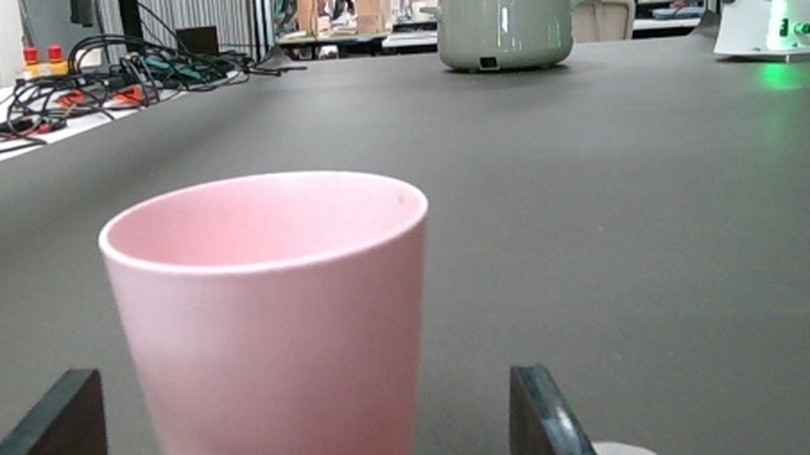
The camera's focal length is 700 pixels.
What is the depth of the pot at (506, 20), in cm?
122.1
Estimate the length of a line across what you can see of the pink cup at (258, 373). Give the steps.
True size ≈ 6.1 cm
Opposite edges: (137, 373), (416, 373)
Size in pixels = 416 - 137 = 279 px
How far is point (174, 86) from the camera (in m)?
1.397
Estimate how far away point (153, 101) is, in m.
1.213
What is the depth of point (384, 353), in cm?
14.3
